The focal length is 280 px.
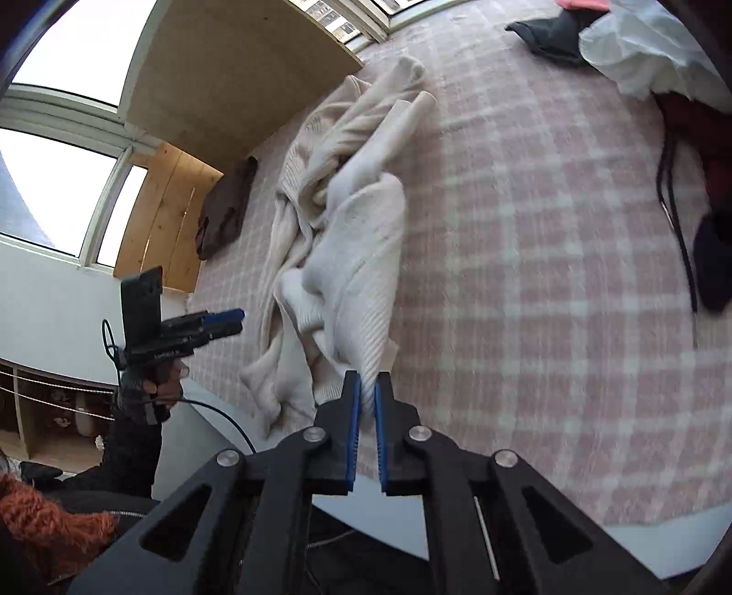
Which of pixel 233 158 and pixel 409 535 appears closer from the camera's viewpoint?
pixel 409 535

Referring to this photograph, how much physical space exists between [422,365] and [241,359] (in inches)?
10.92

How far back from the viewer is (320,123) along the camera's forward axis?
12.80 inches

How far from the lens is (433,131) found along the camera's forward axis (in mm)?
236

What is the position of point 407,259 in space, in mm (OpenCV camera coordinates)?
(33, -38, 228)

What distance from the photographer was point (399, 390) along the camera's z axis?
0.21 metres

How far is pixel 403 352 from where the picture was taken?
214 millimetres

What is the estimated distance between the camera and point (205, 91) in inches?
16.33

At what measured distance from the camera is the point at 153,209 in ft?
2.00

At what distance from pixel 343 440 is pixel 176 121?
0.81 meters

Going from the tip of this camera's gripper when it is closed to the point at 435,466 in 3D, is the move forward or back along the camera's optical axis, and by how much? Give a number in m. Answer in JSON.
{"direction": "back", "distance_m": 0.065}

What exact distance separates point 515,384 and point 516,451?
0.04m

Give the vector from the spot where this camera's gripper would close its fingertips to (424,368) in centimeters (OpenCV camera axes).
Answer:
(4.1, 0.9, 7.1)

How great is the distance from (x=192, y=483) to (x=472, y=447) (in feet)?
0.56

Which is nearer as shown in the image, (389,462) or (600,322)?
(389,462)

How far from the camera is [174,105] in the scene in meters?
0.43

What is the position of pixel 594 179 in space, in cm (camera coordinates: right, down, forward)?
(16.4, -9.1, 13.9)

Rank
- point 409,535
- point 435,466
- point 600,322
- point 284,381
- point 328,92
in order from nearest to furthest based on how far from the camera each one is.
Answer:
point 435,466 < point 600,322 < point 409,535 < point 284,381 < point 328,92

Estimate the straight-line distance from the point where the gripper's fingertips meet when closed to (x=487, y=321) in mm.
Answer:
97

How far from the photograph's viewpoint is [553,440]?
134 mm

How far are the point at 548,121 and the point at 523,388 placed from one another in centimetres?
21.5

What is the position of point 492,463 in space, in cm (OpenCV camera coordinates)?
(3.5, 4.4, 6.5)

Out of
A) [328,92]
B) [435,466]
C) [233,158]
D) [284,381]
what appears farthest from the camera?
[233,158]

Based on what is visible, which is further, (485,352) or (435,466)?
(485,352)

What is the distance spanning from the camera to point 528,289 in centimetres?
16.4

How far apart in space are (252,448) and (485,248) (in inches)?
13.64

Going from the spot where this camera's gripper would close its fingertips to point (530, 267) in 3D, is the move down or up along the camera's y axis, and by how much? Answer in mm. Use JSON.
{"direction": "up", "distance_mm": 62}
